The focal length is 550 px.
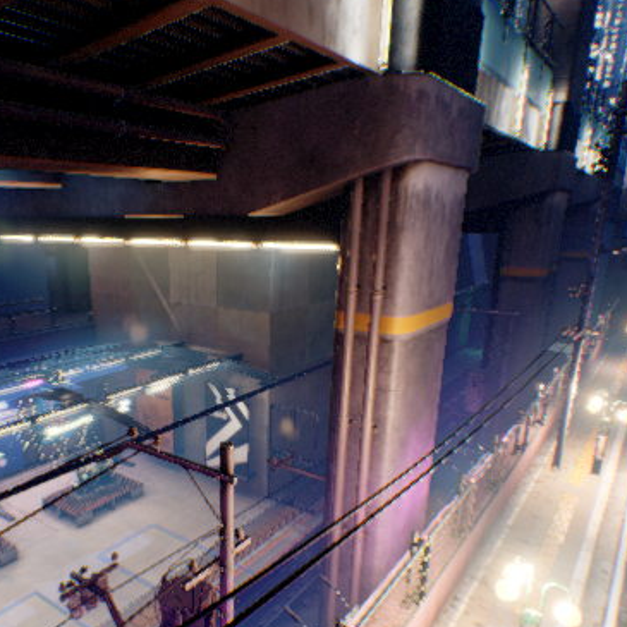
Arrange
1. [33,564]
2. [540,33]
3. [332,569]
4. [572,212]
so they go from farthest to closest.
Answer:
[572,212] → [540,33] → [33,564] → [332,569]

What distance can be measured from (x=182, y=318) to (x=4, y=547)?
42.9ft

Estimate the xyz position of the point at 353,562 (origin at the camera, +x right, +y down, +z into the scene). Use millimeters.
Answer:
(859, 5568, 11910)

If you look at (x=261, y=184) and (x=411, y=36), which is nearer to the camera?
(x=411, y=36)

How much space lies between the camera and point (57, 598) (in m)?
17.2

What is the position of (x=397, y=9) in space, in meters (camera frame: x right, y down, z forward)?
(1.29, -5.03, 10.43)

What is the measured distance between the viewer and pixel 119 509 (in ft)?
77.3

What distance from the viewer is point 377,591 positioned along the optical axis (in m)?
9.72

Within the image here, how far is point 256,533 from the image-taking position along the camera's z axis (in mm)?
22615

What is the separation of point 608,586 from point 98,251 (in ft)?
87.4

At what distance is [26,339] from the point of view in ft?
86.6

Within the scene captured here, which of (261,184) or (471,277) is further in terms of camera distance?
(471,277)

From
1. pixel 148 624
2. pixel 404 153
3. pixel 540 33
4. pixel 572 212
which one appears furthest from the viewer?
pixel 572 212

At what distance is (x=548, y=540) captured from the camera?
12.8 metres

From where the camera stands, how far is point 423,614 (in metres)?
9.03

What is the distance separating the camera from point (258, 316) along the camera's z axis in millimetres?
24627

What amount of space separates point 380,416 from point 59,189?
10557 millimetres

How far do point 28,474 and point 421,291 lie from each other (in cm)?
2415

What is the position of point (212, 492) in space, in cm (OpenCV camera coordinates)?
(-503, 889, 2591)

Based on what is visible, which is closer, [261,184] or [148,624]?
[261,184]

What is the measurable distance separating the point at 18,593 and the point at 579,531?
17.8m

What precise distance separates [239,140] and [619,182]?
4851 cm

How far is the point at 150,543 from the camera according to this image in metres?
21.1
